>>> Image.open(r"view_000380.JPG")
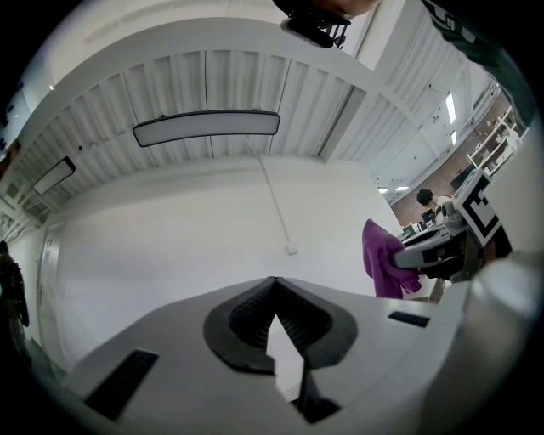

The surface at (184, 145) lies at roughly 1.174 m from the camera.
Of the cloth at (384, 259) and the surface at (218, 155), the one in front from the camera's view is the cloth at (384, 259).
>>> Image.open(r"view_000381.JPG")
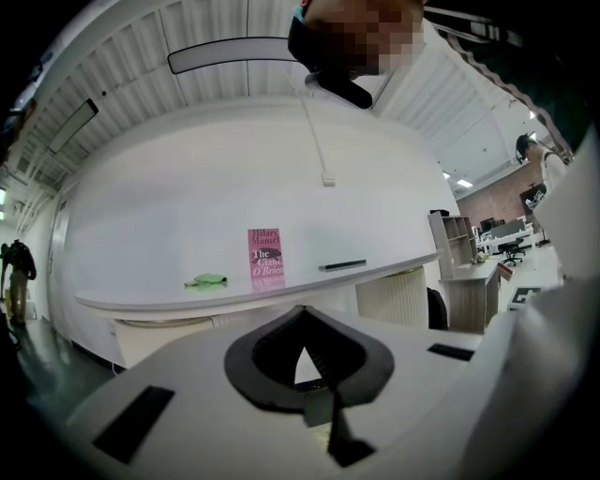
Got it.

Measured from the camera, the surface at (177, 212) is 0.721 m away.
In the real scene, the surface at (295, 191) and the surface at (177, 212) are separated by 0.770 m, point to point.
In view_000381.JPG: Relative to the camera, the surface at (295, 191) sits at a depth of 0.867 m.
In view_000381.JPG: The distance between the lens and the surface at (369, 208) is 0.933 m.
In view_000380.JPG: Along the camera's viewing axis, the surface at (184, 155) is 1.285 m out.
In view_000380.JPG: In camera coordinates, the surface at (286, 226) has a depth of 1.143 m.
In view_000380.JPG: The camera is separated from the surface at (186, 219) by 0.996 m.
